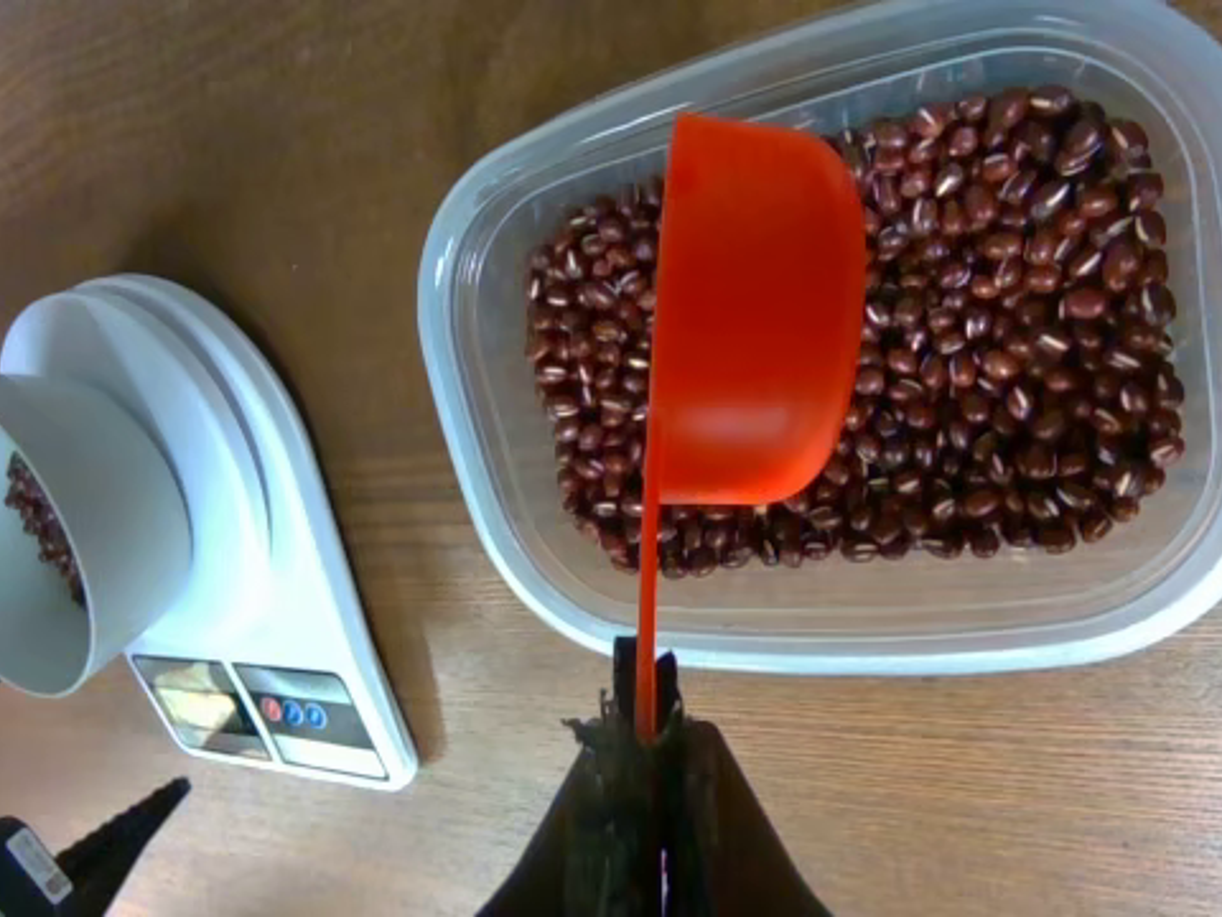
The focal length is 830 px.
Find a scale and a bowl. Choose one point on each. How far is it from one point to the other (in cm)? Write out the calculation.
Scale: at (260, 678), depth: about 35.0 cm
Bowl: at (62, 645), depth: about 31.9 cm
Offset across the image: about 6.6 cm
Depth offset = 35.0 - 31.9 = 3.1 cm
Total distance = sqrt(offset across the image^2 + depth offset^2) = sqrt(6.6^2 + 3.1^2) = 7.3 cm
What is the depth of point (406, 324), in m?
0.284
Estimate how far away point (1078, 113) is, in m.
0.144
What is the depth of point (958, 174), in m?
0.160
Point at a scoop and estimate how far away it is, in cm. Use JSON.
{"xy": [759, 281], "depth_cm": 9.6}
